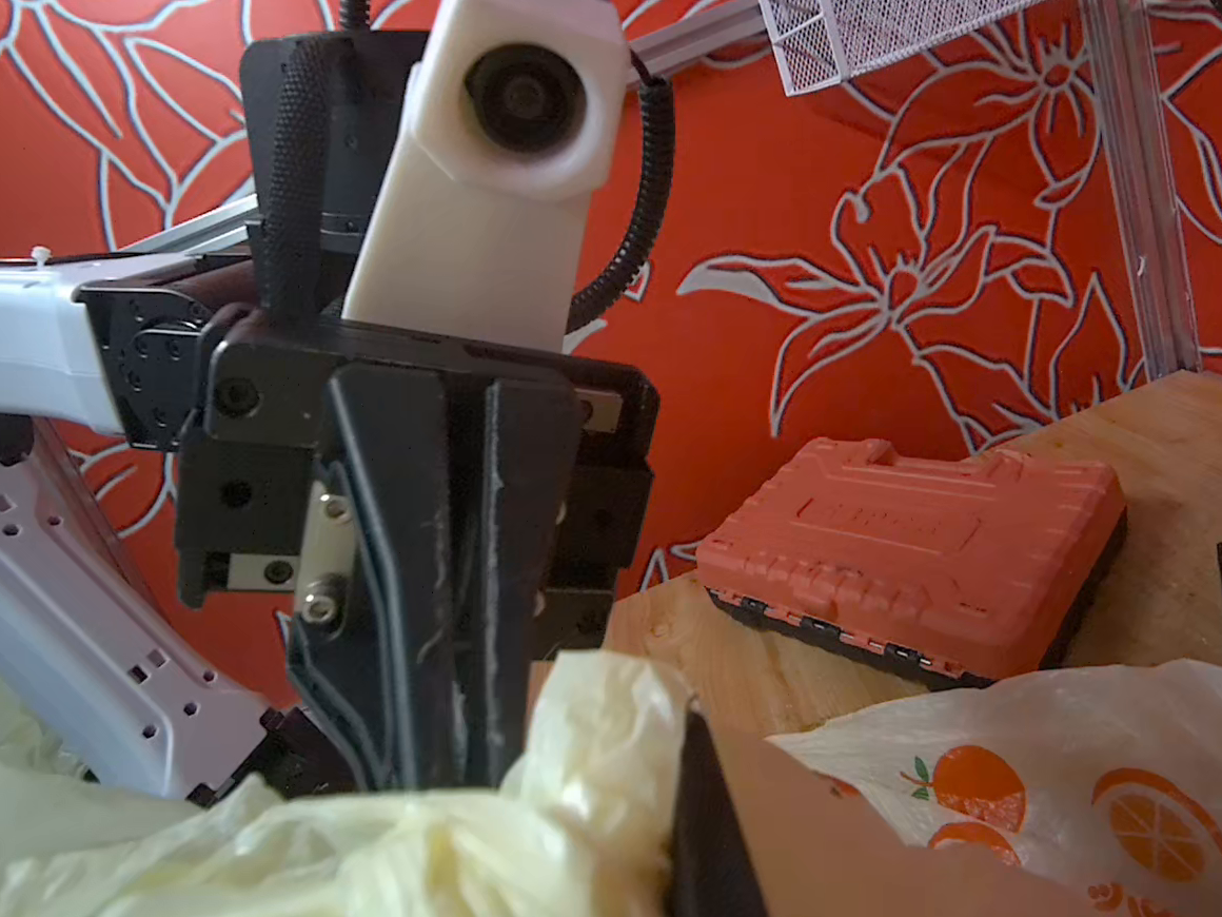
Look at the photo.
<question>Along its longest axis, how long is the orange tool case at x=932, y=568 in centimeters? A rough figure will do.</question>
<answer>Roughly 28 centimeters.</answer>
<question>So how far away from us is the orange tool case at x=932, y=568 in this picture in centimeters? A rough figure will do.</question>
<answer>Roughly 46 centimeters.</answer>
